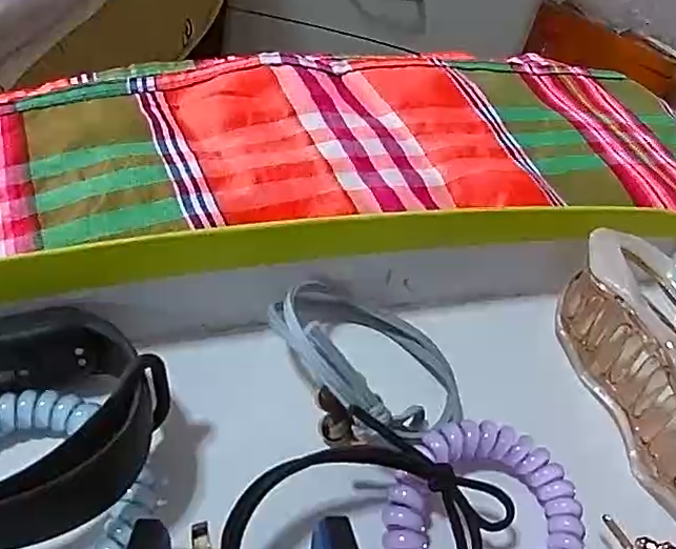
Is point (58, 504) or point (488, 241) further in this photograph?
point (488, 241)

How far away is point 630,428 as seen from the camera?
0.166m

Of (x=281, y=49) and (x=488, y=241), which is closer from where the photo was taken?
(x=488, y=241)

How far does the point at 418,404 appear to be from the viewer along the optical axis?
16.1 centimetres

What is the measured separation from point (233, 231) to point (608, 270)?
3.94 inches

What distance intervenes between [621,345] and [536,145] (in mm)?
121

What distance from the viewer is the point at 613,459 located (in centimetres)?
16.5

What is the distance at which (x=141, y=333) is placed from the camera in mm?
151

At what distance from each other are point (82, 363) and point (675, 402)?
0.145 m

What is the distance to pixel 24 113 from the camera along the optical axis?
0.205 metres

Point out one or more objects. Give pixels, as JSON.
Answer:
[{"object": "purple coil tie", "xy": [548, 490]}, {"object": "black elastic hair tie", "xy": [248, 506]}]

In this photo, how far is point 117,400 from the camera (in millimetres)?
116

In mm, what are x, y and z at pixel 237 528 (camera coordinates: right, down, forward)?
(-18, 48, 114)

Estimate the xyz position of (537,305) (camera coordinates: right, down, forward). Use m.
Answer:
(0.063, 0.008, 0.196)

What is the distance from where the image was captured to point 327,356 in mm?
141

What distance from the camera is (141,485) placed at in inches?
4.81

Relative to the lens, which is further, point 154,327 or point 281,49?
point 281,49

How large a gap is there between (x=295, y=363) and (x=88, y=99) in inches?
5.09
